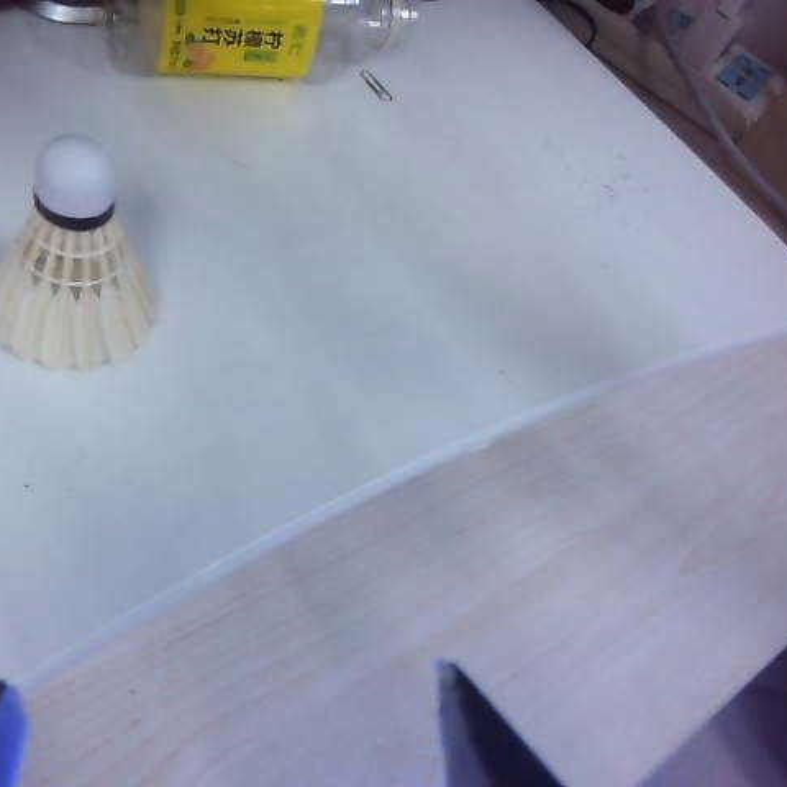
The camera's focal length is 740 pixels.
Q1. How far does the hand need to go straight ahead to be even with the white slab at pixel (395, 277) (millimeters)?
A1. 282 mm.

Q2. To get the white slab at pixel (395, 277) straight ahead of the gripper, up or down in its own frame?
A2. Down.

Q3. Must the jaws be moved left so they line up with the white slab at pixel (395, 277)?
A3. No.

